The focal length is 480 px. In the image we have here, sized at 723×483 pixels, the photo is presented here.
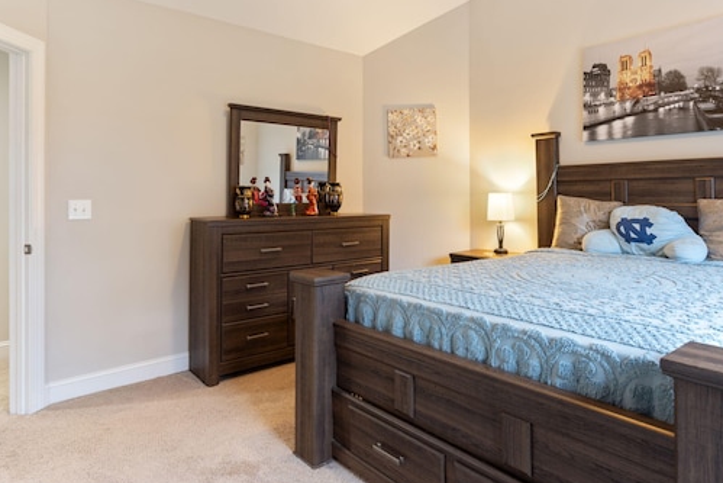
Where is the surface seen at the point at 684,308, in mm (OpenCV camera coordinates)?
(1005, 207, 1468)

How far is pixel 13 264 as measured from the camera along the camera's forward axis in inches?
104

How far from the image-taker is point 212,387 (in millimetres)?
2992

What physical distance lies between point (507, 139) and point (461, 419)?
2.76 metres

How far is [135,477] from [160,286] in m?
1.41

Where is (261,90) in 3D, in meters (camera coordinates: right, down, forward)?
(-0.75, -1.13, 3.60)

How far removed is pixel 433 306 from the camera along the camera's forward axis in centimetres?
171

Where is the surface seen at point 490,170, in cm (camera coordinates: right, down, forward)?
(106, -58, 390)

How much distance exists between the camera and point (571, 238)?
9.94 feet

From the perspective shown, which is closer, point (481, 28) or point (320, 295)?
point (320, 295)

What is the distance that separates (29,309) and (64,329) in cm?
26

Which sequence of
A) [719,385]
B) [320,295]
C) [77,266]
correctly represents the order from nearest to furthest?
[719,385], [320,295], [77,266]

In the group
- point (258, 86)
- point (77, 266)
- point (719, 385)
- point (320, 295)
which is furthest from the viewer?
point (258, 86)

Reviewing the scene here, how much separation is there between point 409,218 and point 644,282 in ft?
7.99

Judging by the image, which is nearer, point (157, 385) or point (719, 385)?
point (719, 385)

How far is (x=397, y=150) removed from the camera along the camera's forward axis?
4183 mm

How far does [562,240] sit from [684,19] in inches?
59.2

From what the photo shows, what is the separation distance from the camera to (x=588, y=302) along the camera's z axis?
1.56m

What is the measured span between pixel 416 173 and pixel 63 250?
265cm

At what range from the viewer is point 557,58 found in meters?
3.43

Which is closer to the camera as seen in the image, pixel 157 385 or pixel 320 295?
pixel 320 295

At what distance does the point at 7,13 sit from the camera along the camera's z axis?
2459 mm

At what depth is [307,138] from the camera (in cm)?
384
